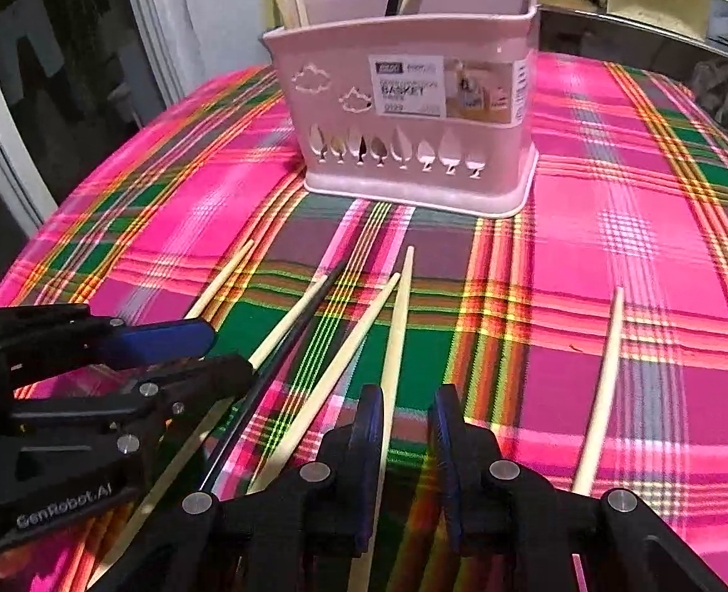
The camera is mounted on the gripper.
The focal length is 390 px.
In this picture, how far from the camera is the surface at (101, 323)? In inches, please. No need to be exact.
6 inches.
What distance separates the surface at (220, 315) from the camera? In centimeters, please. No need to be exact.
19 centimeters.
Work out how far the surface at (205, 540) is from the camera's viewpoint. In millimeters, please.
58 millimeters.
